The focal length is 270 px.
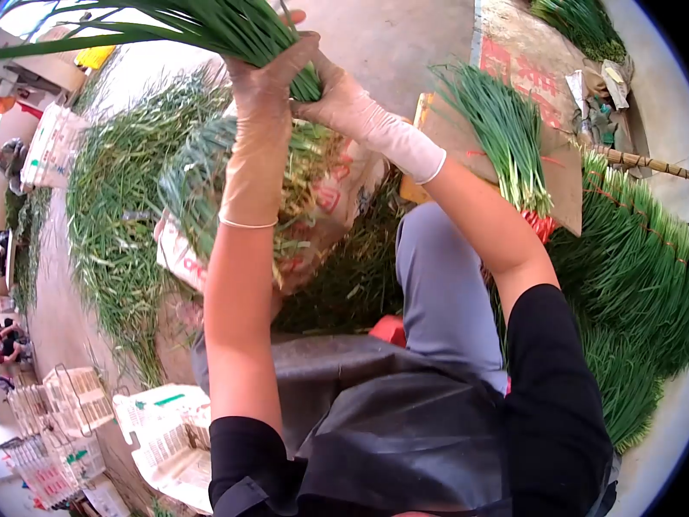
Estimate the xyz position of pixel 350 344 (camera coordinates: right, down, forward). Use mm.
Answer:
(15, 177, 526)

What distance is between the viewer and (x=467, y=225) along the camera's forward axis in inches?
11.06

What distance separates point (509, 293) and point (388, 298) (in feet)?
1.599

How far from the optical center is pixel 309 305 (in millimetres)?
727

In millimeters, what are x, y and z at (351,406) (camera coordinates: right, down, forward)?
(14, 214, 342)

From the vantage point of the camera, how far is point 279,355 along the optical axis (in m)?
0.489

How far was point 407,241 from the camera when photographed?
0.413 meters

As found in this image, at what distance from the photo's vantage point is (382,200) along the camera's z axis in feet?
2.881

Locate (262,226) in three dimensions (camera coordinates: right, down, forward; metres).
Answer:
(-0.084, -0.033, 0.261)

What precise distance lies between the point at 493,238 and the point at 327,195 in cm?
37.3

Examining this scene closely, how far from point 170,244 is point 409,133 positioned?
2.017ft

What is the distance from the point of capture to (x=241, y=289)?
26.3 centimetres

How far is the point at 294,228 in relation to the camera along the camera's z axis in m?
0.542

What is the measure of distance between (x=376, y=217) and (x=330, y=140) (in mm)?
389

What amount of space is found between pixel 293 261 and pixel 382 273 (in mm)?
266

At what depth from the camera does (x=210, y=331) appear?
0.259m

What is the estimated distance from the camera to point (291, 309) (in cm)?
72.1
